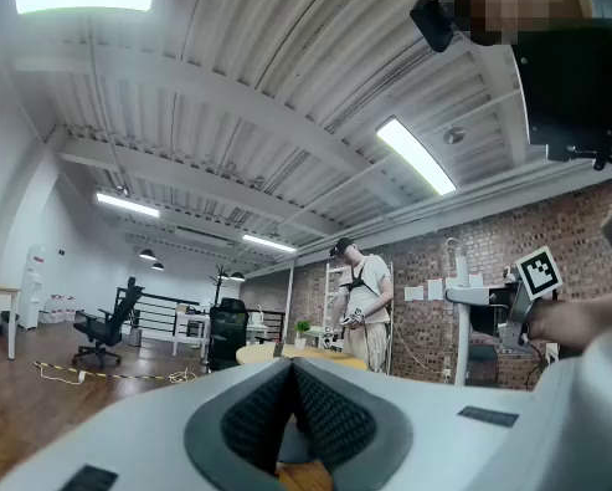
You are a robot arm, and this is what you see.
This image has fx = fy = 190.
**Question:** how far behind pixel (405, 317), depth-wise, is pixel (339, 211) (metres)?
**Answer:** approx. 1.11 m

**Question:** From this vantage point, how far off is pixel (130, 235) (metres)?
**Answer:** approx. 4.99 m

**Question:** i need the depth for pixel (255, 187)
Use metres.
**Answer:** approx. 3.45 m

**Question:** nearer the camera? pixel (253, 236) or pixel (417, 262)
**Answer:** pixel (417, 262)

**Question:** Give me the range from the camera to pixel (253, 101). Use metres.
**Answer:** approx. 1.65 m

